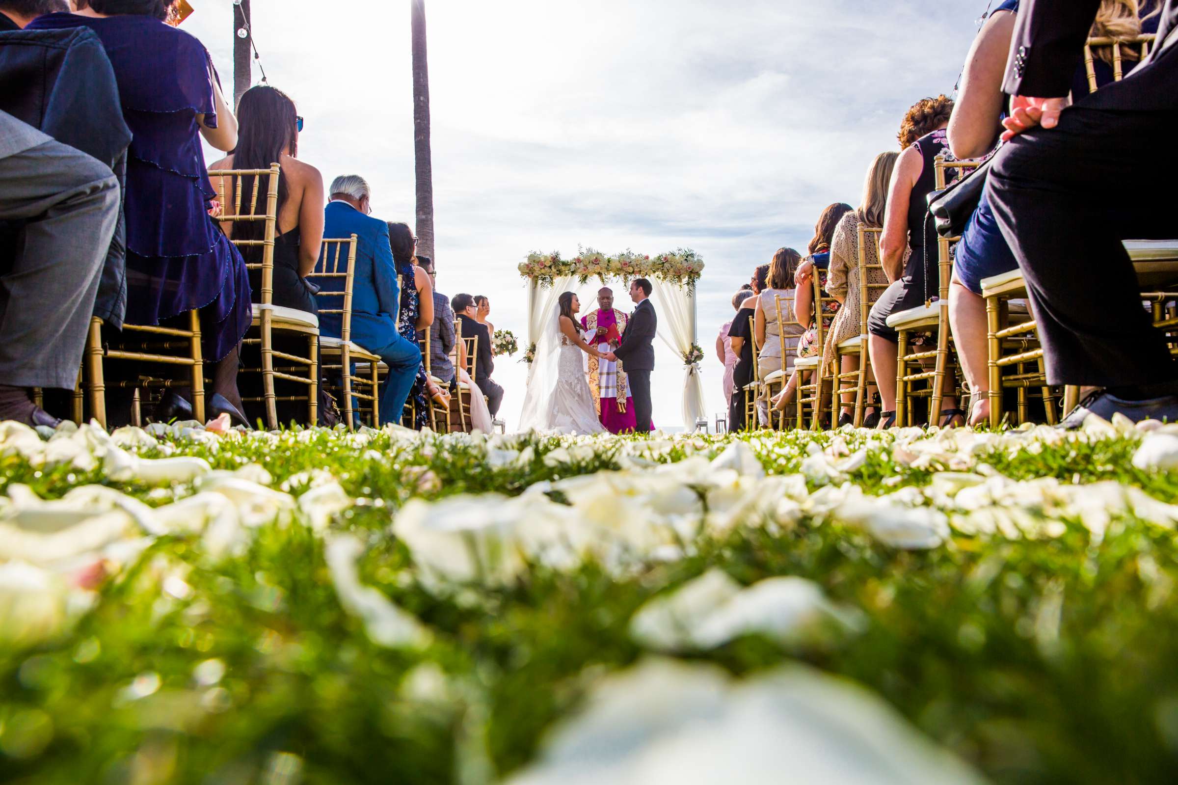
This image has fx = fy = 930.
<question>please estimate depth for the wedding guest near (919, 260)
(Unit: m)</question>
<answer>3.4 m</answer>
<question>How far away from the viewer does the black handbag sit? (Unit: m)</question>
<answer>2.4 m</answer>
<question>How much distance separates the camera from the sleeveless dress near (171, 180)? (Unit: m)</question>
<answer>2.5 m</answer>
